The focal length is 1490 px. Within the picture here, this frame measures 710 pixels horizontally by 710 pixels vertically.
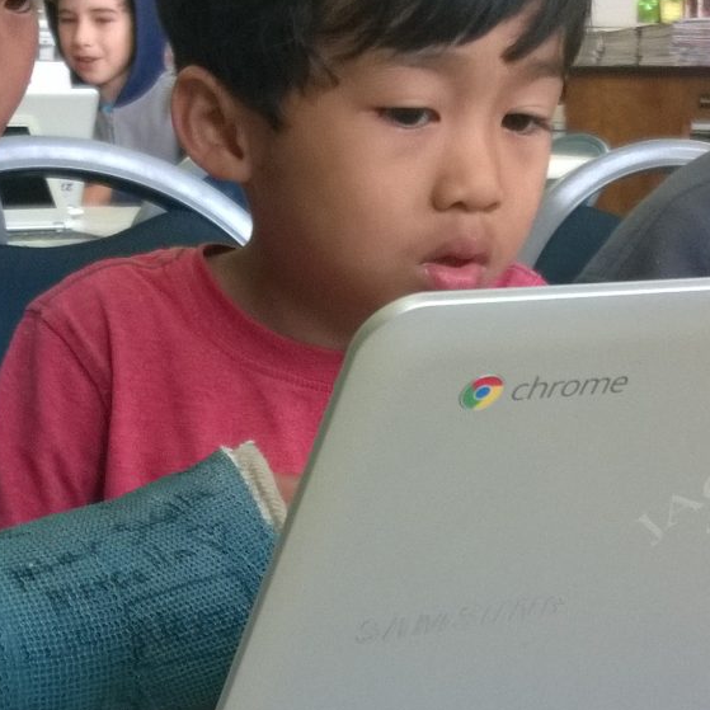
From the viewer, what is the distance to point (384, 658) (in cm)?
42

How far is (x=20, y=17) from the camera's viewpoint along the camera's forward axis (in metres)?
0.75

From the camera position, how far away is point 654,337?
1.27 ft

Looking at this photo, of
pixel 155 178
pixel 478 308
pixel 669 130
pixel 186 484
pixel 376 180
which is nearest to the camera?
pixel 478 308

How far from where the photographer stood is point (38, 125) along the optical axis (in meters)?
2.19

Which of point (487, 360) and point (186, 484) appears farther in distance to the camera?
point (186, 484)

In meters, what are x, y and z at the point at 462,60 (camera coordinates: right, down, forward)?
(0.06, -0.16, 0.81)

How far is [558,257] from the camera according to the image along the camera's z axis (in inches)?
56.4

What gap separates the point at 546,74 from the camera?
0.83 m

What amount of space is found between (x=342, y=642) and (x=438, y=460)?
0.06 metres

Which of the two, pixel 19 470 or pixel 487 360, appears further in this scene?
pixel 19 470

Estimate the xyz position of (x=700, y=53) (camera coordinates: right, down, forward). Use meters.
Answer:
(1.43, -1.24, 6.11)

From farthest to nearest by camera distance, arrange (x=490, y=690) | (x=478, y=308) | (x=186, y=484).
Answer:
(x=186, y=484), (x=490, y=690), (x=478, y=308)

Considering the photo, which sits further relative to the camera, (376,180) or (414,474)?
(376,180)

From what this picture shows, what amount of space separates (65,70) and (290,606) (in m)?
2.22

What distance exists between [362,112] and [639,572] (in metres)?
0.43

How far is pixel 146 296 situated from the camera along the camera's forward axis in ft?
3.11

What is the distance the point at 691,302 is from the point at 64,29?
3563 mm

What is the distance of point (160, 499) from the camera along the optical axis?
550 millimetres

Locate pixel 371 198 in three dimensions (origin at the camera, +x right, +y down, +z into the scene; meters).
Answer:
(0.01, -0.09, 0.83)

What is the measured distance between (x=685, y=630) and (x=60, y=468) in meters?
0.51

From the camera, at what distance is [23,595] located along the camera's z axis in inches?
20.4

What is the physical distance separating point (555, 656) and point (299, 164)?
46cm
